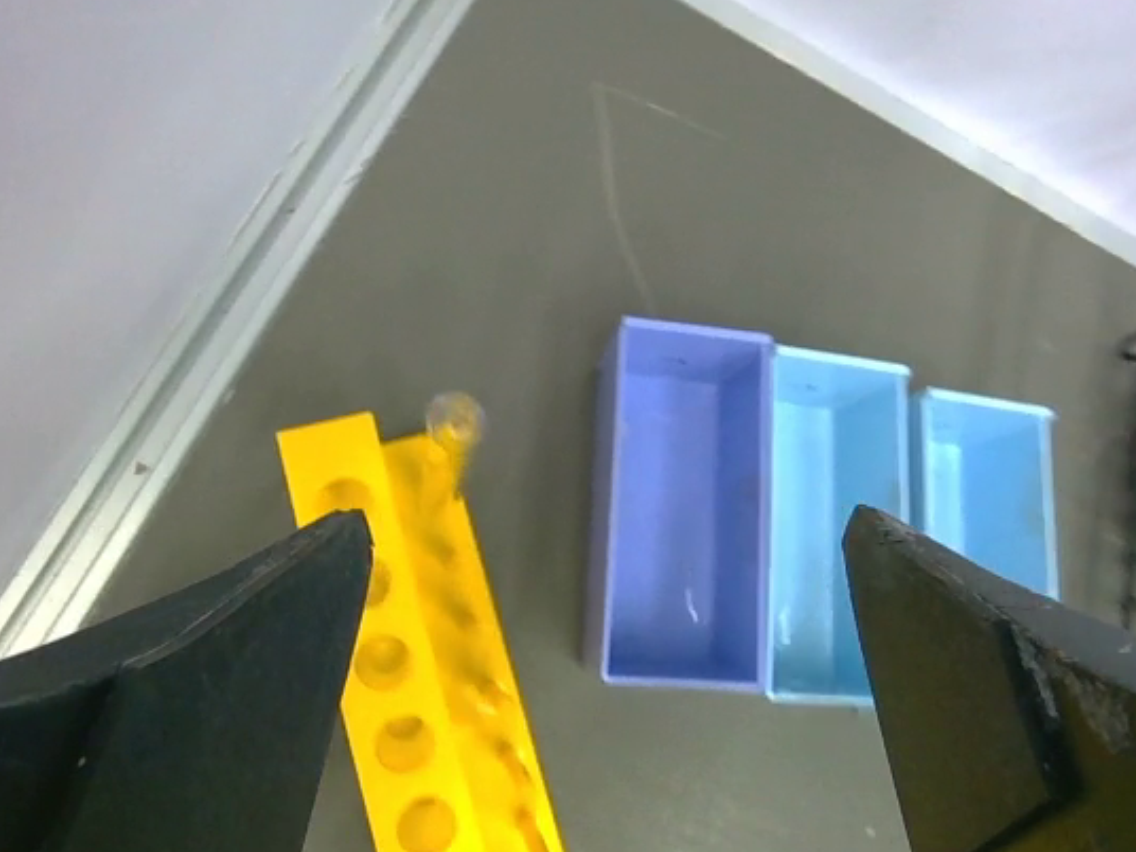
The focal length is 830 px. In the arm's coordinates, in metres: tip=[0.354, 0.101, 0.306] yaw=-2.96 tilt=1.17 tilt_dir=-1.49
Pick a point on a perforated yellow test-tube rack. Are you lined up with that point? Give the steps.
Perforated yellow test-tube rack: pixel (433, 719)
Going straight down, the gripper lands at: (474, 616)
Offset right in the picture ≈ -0.020 m
Offset up in the picture ≈ -0.044 m
Picture right, in the arm's axes = (cos(yaw), sin(yaw)) = (cos(-2.96), sin(-2.96)) = (-0.984, -0.181)
Picture up, in the arm's axes = (-sin(yaw), cos(yaw)) = (0.181, -0.984)
Move = offset right × picture right + offset up × picture up = -0.020 × (-0.984, -0.181) + (-0.044) × (0.181, -0.984) = (0.012, 0.047) m
Goal = tip + move = (0.354, 0.101) + (0.012, 0.047) = (0.366, 0.148) m
Distance to move = √(0.012² + 0.047²) = 0.049 m
Lined up (within 0.02 m)? 0.049 ≥ 0.02, so no
